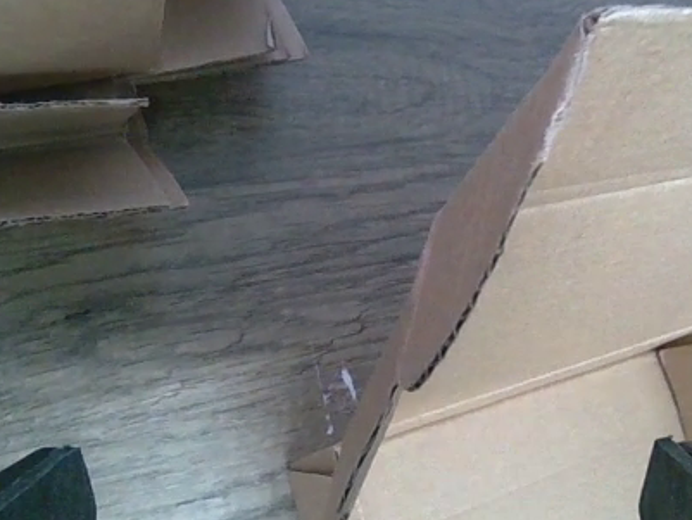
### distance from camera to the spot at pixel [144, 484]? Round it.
21 centimeters

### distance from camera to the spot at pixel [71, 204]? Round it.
18 centimeters

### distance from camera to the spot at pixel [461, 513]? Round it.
25 centimeters

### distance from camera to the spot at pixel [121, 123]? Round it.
21 centimeters

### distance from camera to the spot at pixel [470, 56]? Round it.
30 centimeters

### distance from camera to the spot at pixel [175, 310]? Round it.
23 centimeters

